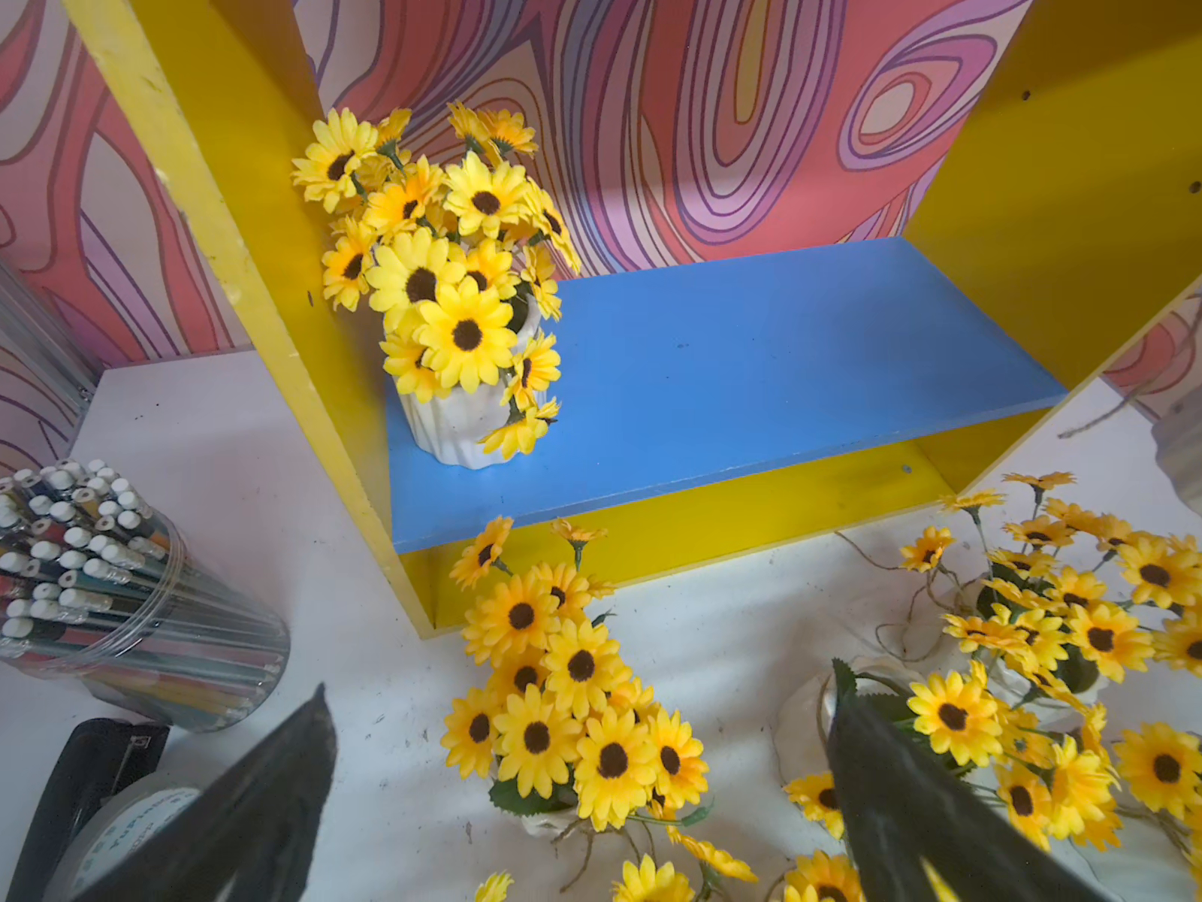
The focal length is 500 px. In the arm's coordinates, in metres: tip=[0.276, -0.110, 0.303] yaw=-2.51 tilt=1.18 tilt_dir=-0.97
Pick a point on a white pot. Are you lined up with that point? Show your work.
White pot: pixel (452, 424)
Going straight down, the gripper lands at: (544, 851)
Gap right in the picture ≈ -0.061 m
Gap up in the picture ≈ 0.165 m
Picture right, in the arm's axes = (cos(yaw), sin(yaw)) = (cos(-2.51), sin(-2.51)) = (-0.807, -0.590)
Picture up, in the arm's axes = (-sin(yaw), cos(yaw)) = (0.590, -0.807)
Move = gap right * picture right + gap up * picture up = -0.061 * (-0.807, -0.590) + 0.165 * (0.590, -0.807) = (0.147, -0.097) m
Target = tip + move = (0.276, -0.110) + (0.147, -0.097) = (0.423, -0.207) m
Length of the move = sqrt(0.147^2 + (-0.097)^2) = 0.176 m
Lined up (within 0.02 m)? 0.176 >= 0.02, so no
